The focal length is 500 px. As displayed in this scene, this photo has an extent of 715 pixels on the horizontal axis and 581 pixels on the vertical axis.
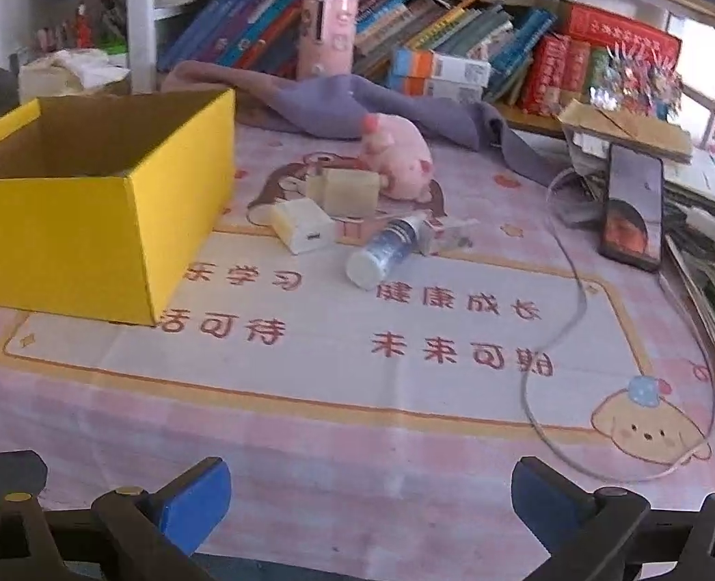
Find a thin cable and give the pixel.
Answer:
(583, 302)

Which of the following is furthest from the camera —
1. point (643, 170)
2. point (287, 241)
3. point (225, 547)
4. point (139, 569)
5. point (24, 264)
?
point (643, 170)

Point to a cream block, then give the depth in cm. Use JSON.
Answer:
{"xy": [350, 189], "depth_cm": 48.2}

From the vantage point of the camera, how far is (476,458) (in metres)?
0.283

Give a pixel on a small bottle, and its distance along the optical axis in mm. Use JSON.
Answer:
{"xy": [385, 249], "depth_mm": 402}

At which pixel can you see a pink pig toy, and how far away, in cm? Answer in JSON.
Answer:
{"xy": [396, 155], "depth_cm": 51.0}

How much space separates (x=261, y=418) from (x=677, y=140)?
0.609 m

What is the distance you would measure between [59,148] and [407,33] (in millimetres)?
539

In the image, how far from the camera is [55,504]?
1.237ft

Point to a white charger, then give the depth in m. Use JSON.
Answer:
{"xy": [303, 226], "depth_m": 0.430}

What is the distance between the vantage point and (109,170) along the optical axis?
0.496 metres

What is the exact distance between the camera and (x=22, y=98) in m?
0.598

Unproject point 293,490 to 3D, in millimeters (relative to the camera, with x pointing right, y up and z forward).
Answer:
(-40, -121, 294)

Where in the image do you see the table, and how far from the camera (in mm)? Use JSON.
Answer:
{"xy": [316, 434], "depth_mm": 289}

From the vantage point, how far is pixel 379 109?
67.8 cm

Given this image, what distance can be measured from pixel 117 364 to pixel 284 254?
0.575ft

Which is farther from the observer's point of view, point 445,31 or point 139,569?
point 445,31

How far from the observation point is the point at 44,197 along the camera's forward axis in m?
0.286

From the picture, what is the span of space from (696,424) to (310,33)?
2.249 feet

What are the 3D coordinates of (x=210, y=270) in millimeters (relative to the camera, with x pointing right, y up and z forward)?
(-121, 18, 409)

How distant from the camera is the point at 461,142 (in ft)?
2.274

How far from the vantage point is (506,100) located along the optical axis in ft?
2.594

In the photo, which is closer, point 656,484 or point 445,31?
point 656,484
